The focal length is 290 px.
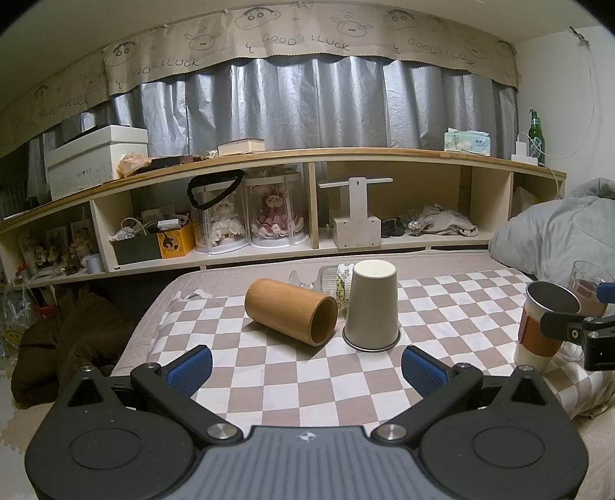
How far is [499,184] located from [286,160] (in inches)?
29.80

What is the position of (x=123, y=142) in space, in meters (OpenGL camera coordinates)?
(-0.572, 0.430, -0.686)

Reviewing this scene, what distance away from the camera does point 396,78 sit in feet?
2.869

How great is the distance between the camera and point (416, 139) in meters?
0.978

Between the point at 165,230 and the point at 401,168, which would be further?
the point at 401,168

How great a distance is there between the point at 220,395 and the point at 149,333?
12.64 inches

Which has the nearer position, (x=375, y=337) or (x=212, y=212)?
(x=375, y=337)

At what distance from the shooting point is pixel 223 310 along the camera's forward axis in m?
0.475

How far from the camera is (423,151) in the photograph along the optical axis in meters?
0.713

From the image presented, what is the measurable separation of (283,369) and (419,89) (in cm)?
114.5

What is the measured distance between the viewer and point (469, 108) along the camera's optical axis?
35.98 inches

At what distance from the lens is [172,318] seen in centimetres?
46.1

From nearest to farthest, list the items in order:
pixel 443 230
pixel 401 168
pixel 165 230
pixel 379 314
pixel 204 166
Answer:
1. pixel 379 314
2. pixel 204 166
3. pixel 165 230
4. pixel 443 230
5. pixel 401 168

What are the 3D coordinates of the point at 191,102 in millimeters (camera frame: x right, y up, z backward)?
(-445, 690, -894)

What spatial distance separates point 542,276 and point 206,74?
1299 millimetres

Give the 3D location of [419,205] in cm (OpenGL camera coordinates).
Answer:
(43.9, 29.0, -102.4)

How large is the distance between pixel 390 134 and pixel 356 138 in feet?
0.453

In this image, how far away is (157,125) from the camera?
34.11 inches

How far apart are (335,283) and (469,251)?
0.631 metres

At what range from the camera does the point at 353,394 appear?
30.0 centimetres

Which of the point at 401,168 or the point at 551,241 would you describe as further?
the point at 401,168

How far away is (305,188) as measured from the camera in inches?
32.34

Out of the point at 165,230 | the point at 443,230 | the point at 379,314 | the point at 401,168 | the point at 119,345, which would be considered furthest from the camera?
the point at 401,168
